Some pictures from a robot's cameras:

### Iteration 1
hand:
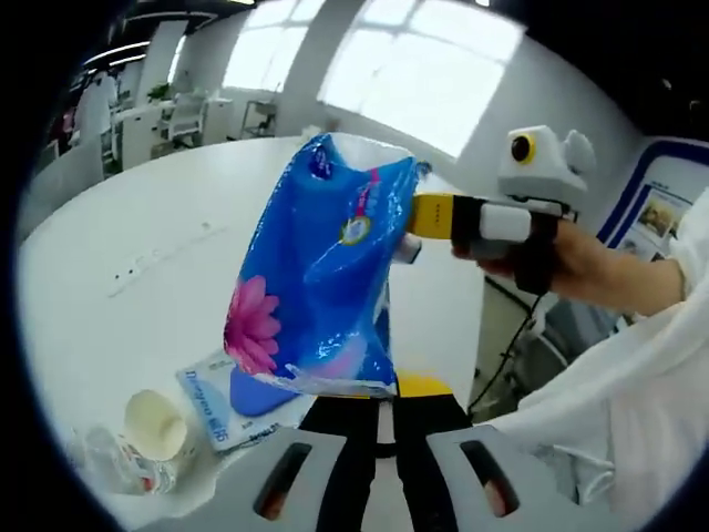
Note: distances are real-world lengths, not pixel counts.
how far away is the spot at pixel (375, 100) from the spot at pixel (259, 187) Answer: About 6.9 feet

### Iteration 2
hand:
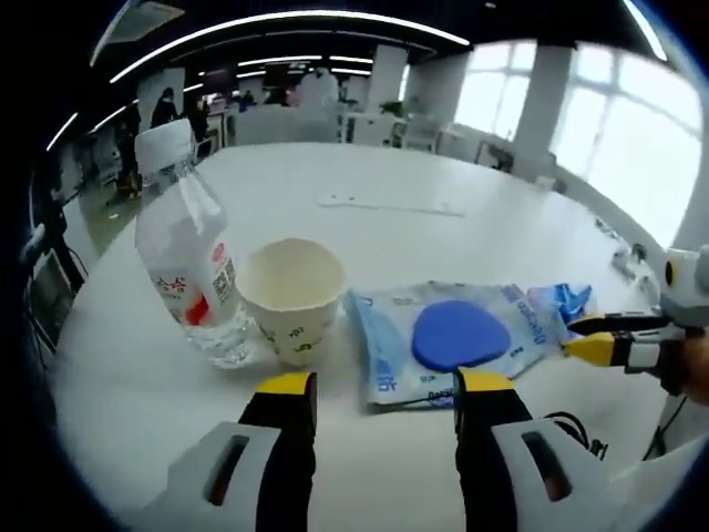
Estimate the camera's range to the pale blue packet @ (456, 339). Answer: About 0.7 feet
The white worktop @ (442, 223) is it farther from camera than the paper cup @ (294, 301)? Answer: Yes
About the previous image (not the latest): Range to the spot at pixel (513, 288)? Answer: About 7.2 feet
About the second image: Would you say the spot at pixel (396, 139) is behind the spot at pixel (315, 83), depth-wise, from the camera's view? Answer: Yes

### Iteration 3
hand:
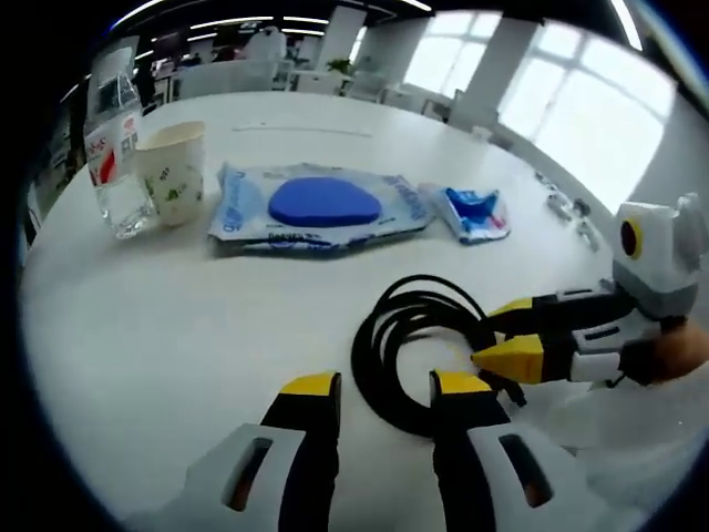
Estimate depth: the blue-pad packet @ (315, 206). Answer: About 0.7 feet
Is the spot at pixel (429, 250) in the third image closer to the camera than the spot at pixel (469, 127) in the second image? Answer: Yes

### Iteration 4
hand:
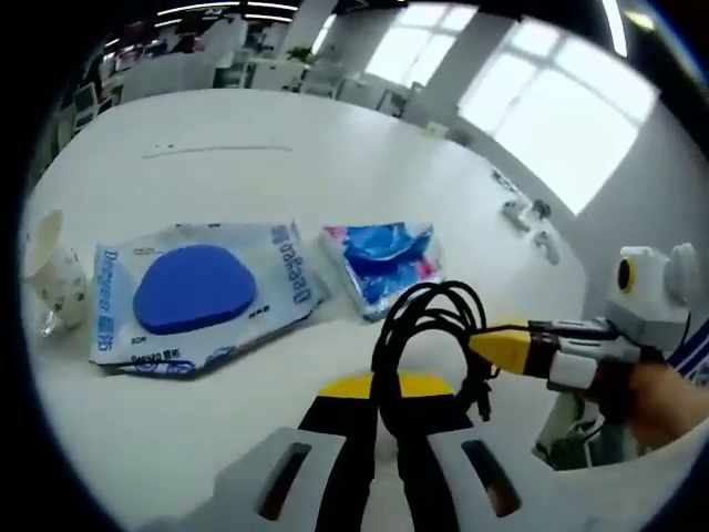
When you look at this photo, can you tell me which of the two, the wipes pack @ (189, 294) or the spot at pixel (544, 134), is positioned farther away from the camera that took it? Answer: The spot at pixel (544, 134)
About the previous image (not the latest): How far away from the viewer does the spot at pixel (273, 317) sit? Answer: About 0.5 feet
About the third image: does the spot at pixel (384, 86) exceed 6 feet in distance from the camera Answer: Yes
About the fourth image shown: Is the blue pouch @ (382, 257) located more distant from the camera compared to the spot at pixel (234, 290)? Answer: Yes
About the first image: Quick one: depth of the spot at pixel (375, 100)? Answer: About 6.4 feet
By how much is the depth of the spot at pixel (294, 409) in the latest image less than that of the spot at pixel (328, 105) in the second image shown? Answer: 6.1 feet
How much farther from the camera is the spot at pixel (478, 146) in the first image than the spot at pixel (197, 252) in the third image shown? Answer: 5.3 feet
